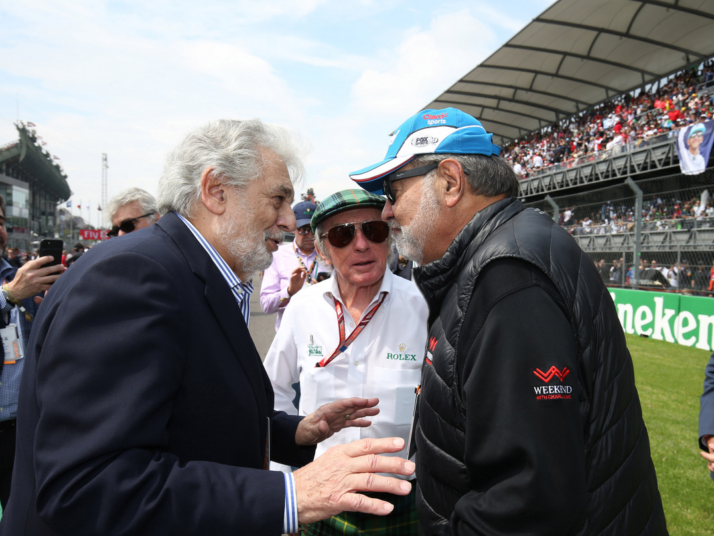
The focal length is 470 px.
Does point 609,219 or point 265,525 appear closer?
point 265,525

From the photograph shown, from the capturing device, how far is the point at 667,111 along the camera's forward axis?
19.3 metres

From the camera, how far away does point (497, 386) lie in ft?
3.74

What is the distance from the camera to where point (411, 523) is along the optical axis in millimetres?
2117

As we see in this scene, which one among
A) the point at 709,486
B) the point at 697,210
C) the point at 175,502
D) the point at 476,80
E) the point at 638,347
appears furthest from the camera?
the point at 476,80

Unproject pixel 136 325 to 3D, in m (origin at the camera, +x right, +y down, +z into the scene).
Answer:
(-0.51, 0.13, 1.11)

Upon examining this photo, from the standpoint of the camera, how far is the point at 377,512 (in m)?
1.10

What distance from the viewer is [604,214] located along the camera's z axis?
16156 millimetres

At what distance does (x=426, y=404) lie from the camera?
1437 millimetres

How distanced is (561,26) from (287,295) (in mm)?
20554

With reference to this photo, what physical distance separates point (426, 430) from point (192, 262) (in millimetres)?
861

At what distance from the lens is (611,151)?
2018 cm

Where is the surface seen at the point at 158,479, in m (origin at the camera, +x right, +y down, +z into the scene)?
(-0.43, 0.47, 1.04)

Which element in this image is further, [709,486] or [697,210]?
[697,210]

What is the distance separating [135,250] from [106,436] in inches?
17.7

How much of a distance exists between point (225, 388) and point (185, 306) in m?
0.25

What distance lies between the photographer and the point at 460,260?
1461 millimetres

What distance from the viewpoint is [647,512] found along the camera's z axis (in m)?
1.33

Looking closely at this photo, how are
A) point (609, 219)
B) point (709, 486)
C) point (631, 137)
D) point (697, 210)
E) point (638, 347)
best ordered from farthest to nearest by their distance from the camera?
point (631, 137) → point (609, 219) → point (697, 210) → point (638, 347) → point (709, 486)

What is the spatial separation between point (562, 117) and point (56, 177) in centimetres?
7799

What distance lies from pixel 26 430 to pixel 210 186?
88cm

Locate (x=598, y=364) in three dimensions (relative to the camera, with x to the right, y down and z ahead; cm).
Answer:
(66, 26, 126)

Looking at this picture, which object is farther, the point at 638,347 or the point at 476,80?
the point at 476,80
